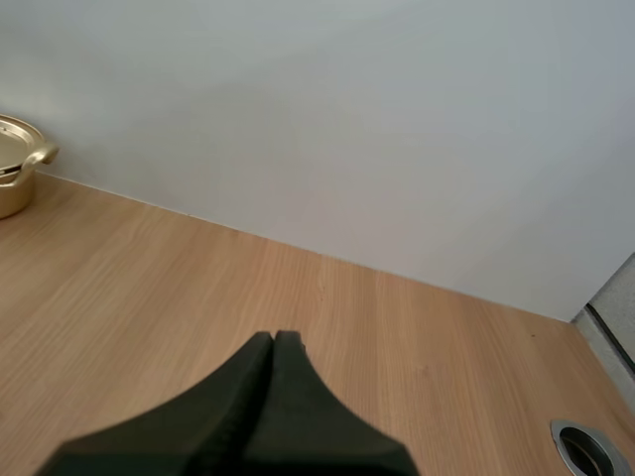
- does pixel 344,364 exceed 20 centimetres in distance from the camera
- yes
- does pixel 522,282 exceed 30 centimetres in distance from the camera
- yes
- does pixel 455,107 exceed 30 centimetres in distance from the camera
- yes
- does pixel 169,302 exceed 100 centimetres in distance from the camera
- no
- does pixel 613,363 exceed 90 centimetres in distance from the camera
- no
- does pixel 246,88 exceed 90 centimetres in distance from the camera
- no
